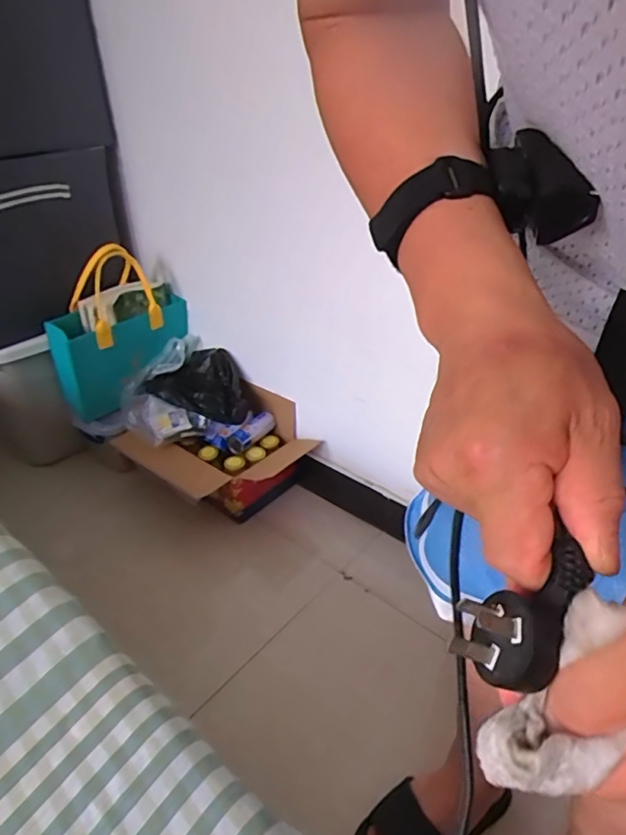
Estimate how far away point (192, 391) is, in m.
1.392
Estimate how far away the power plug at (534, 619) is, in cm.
21.9
